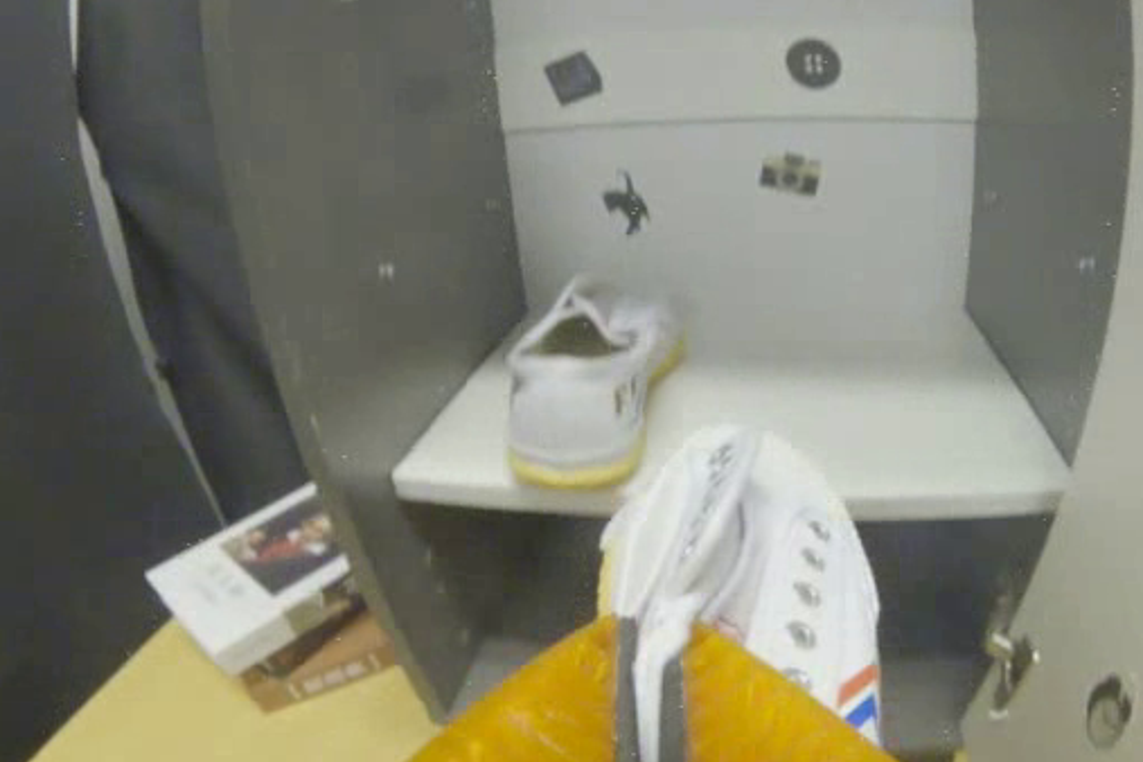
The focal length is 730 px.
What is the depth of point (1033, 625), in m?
0.30
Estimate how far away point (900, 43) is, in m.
0.46
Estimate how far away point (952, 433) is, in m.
0.37
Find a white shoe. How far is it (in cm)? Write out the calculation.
Position in the image: (596, 352)
Edge pixels: (507, 358), (646, 412)
Size in pixels = √((646 - 507)² + (412 - 358)²) = 149 px
Physical size ≈ 7.6 cm
Depth = focal length × physical size / size in pixels = 730 × 7.6 / 149 = 37.2 cm
